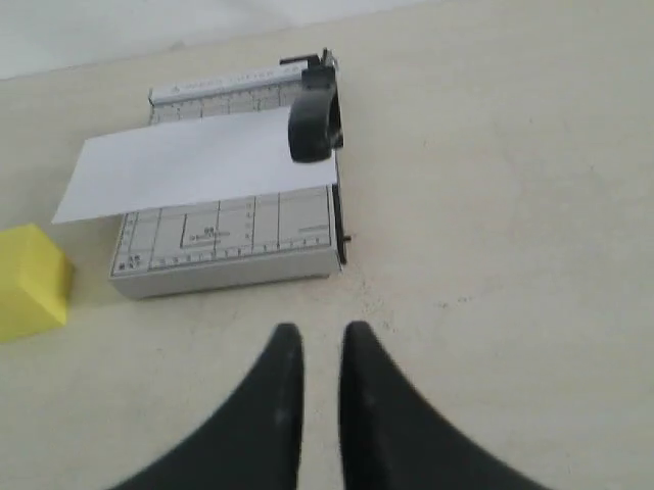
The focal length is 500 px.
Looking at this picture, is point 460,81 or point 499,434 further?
point 460,81

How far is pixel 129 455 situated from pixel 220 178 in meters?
0.217

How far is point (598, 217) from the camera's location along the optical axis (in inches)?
15.10

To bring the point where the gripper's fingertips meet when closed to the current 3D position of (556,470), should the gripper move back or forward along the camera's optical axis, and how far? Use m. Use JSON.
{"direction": "forward", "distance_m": 0.169}

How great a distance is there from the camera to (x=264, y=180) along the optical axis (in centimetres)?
41.7

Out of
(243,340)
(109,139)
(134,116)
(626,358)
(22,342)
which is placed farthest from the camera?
(134,116)

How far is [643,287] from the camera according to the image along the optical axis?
0.345 metres

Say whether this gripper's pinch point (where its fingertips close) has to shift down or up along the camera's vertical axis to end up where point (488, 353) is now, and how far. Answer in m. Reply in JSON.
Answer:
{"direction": "down", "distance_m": 0.054}

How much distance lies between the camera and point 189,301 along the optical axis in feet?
1.314

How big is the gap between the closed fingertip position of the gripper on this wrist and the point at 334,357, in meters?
0.239

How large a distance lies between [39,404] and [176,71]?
396mm

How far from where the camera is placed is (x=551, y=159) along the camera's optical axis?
16.73 inches

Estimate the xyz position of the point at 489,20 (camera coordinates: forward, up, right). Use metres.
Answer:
(0.557, 0.223, 0.180)

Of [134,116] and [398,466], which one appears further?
[134,116]

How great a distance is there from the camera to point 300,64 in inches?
19.46

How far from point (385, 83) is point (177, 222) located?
0.262m

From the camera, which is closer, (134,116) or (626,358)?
(626,358)

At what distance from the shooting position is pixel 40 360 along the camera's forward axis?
390 mm

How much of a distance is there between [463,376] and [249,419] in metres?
0.281

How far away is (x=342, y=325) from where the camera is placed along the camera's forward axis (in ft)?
1.198

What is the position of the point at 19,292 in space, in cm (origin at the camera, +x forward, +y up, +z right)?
(36.6, -4.9, -22.0)

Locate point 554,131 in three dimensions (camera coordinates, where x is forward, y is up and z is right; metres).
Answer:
(0.443, 0.081, 0.200)

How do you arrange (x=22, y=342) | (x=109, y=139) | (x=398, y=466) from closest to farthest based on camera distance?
1. (x=398, y=466)
2. (x=22, y=342)
3. (x=109, y=139)

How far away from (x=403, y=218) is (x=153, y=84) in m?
0.364

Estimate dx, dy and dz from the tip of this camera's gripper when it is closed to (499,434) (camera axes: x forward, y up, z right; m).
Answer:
(0.185, -0.094, 0.105)

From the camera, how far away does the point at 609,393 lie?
308mm

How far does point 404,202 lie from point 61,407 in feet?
0.989
